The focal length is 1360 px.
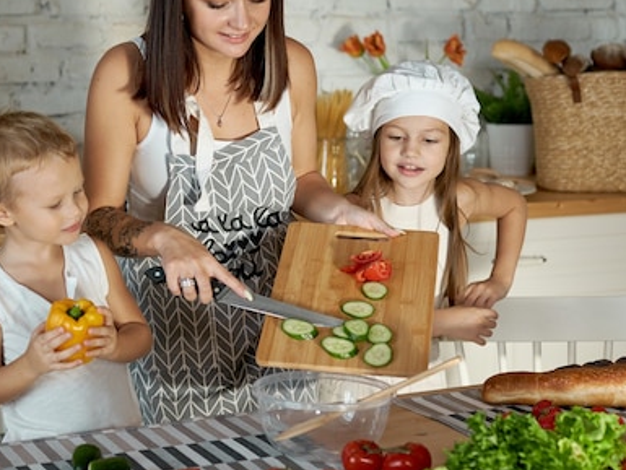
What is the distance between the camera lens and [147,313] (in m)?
2.59

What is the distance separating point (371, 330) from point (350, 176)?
5.83 ft

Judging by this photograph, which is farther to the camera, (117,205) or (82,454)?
(117,205)

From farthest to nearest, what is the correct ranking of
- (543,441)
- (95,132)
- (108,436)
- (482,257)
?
(482,257), (95,132), (108,436), (543,441)

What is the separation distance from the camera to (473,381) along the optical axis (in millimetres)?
3686

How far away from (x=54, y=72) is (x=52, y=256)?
56.6 inches

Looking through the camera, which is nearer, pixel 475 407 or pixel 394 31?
pixel 475 407

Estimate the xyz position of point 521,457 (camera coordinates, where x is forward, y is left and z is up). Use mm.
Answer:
(1675, -254, -272)

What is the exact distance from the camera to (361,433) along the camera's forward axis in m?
1.93

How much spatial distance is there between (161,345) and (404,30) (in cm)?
179

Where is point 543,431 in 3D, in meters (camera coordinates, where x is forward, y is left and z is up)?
(1.72, -0.29, -0.25)

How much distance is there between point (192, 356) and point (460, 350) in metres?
0.63

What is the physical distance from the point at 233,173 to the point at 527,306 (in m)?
0.66

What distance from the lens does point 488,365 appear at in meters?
3.71

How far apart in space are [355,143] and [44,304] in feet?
5.79

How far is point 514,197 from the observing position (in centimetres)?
320

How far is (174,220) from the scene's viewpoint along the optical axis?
8.30 feet

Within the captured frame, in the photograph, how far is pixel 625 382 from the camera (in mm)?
2193

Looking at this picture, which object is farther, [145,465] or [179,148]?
[179,148]

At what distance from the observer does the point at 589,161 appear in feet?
12.5

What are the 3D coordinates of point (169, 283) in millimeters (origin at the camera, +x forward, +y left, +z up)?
(2167, 229, -78)

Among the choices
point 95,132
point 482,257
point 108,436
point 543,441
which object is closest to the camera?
point 543,441

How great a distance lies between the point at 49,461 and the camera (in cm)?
191
